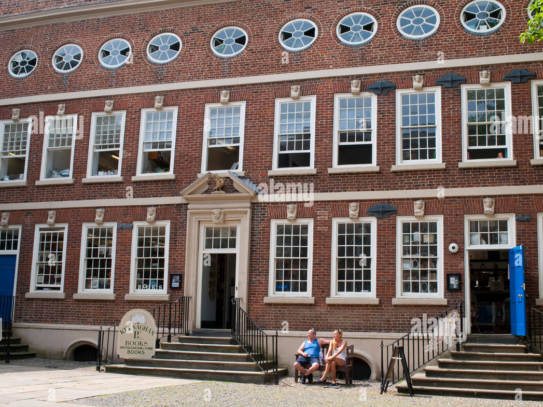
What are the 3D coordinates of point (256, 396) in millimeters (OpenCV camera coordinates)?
(-260, 3452, 11030)

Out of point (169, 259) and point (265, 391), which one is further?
point (169, 259)

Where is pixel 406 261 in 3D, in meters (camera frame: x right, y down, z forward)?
(3.22, 1.38, 14.64)

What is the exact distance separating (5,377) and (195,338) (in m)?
4.15

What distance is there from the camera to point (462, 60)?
15000 mm

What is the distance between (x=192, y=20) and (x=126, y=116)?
325 cm

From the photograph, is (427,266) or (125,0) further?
(125,0)

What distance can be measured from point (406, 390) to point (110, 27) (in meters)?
12.9

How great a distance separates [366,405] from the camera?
10.2m

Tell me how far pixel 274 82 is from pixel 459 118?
15.8 ft

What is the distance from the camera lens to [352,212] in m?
15.0

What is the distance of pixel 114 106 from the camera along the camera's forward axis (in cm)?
1766

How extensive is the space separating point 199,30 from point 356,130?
531 cm

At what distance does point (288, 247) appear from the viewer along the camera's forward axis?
15513mm

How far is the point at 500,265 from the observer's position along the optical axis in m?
16.2

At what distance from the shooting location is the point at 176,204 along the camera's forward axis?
648 inches

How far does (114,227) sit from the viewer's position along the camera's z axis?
17.0 m

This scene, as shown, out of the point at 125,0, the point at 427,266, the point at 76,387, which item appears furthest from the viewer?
the point at 125,0

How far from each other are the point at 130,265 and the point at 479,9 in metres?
11.1

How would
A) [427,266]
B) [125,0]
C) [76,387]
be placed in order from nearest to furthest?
1. [76,387]
2. [427,266]
3. [125,0]

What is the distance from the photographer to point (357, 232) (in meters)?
15.1

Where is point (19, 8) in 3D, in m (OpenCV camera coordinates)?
(-7.69, -5.95, 19.25)

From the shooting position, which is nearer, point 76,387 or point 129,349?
point 76,387
